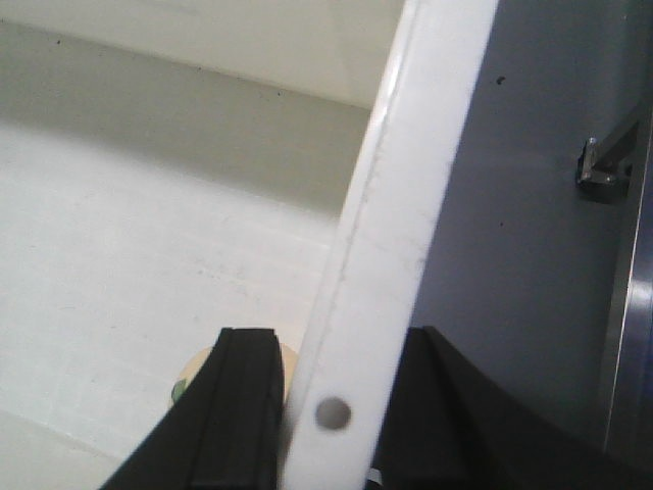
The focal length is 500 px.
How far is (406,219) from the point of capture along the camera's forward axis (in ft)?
0.30

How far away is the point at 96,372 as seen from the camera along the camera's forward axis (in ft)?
1.07

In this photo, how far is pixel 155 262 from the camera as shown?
0.33 m

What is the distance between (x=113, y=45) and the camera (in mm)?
358

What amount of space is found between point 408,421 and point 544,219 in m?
1.12

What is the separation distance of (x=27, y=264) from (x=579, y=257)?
40.55 inches

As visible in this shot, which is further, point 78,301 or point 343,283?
point 78,301

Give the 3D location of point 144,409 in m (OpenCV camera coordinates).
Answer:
(-0.112, 0.112, 0.315)

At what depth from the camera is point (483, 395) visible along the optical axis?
0.08 m

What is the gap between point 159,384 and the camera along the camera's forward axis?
0.32 metres

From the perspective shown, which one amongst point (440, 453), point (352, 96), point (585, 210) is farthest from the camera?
point (585, 210)

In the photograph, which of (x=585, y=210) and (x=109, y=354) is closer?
(x=109, y=354)

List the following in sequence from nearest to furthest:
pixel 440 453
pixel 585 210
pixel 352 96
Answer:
pixel 440 453, pixel 352 96, pixel 585 210

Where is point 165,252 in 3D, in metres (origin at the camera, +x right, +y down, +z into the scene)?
(-0.103, 0.016, 0.327)

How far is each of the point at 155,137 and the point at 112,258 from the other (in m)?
0.09

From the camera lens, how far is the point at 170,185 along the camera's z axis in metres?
0.33

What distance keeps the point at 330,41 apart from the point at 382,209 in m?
0.16

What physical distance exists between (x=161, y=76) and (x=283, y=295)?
0.17 m

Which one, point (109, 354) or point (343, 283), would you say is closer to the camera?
point (343, 283)

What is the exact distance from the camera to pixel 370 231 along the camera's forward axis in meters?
0.09

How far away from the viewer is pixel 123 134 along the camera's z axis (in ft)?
1.14

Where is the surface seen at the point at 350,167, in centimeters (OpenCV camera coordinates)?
(1.6, -3.9, 32.2)
